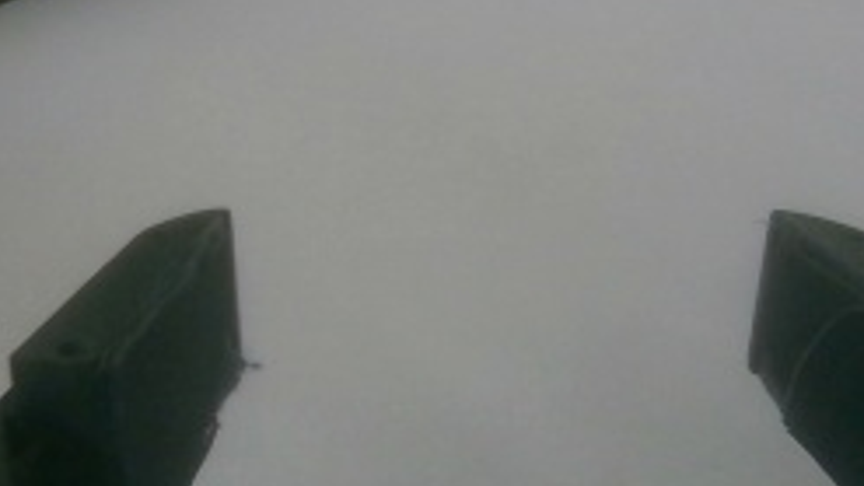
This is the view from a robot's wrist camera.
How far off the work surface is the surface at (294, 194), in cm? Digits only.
0.0
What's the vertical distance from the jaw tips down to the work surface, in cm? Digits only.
8.8
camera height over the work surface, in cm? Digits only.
16.8
